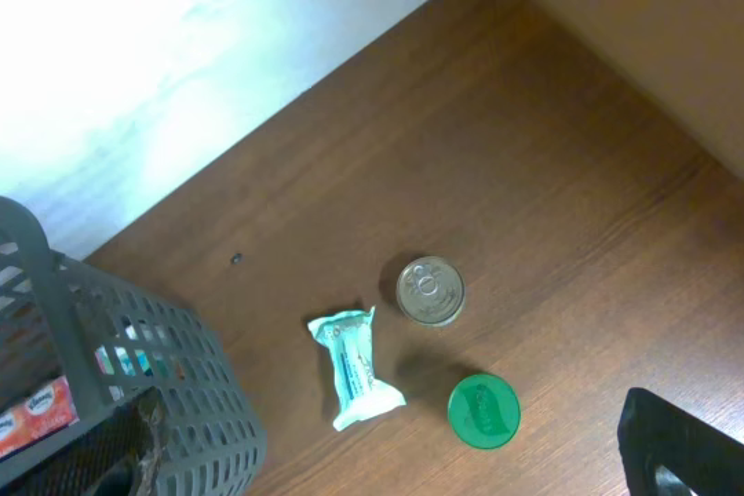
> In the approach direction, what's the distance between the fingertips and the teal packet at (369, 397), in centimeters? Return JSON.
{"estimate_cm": 27.9}
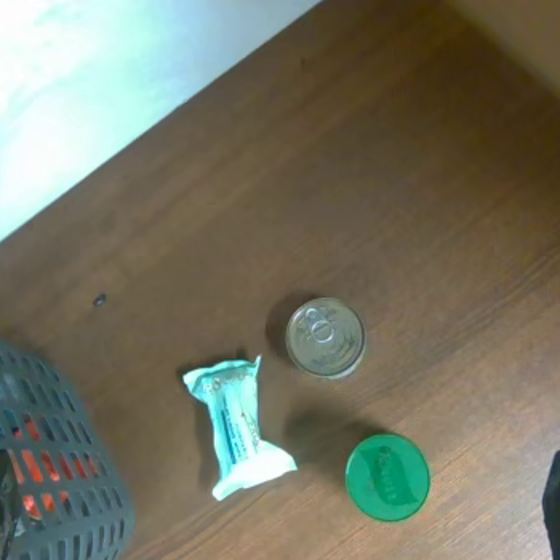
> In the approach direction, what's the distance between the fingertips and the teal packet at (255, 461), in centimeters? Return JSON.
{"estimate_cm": 27.9}
